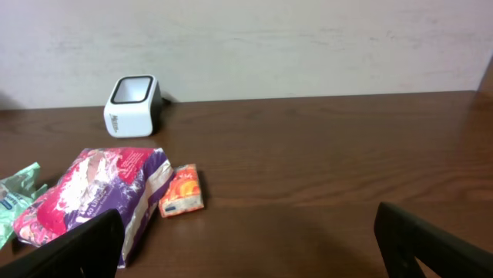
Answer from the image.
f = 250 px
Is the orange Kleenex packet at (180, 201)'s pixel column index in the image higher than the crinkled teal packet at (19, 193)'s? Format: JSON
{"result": "yes"}
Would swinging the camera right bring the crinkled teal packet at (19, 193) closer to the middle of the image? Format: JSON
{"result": "no"}
